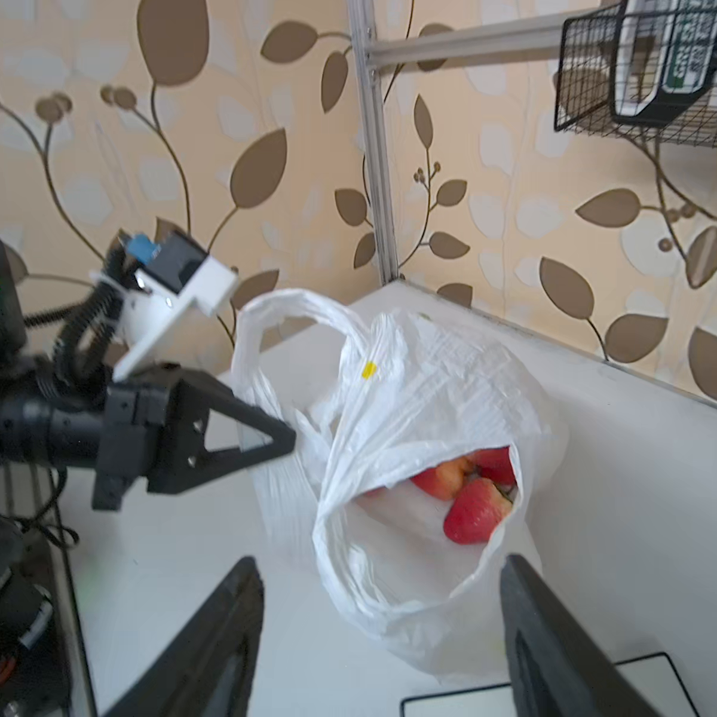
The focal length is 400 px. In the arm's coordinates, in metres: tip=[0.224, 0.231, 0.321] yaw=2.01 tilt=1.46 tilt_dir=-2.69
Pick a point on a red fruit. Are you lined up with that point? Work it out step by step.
Red fruit: at (481, 506)
Going straight down, the gripper lands: below the image
Gap right in the image ~ 0.080 m
Gap up in the image ~ 0.218 m
Image right, in the arm's axes = (cos(yaw), sin(yaw)) = (cos(2.01), sin(2.01)) = (-0.425, 0.905)
Image up, in the arm's axes = (-sin(yaw), cos(yaw)) = (-0.905, -0.425)
Move = gap right * image right + gap up * image up = 0.080 * (-0.425, 0.905) + 0.218 * (-0.905, -0.425) = (-0.231, -0.020) m
Goal = tip + move = (0.224, 0.231) + (-0.231, -0.020) = (-0.007, 0.211) m
Distance to move = sqrt((-0.231)**2 + (-0.020)**2) = 0.232 m
Lined up (within 0.02 m)? 0.232 >= 0.02, so no
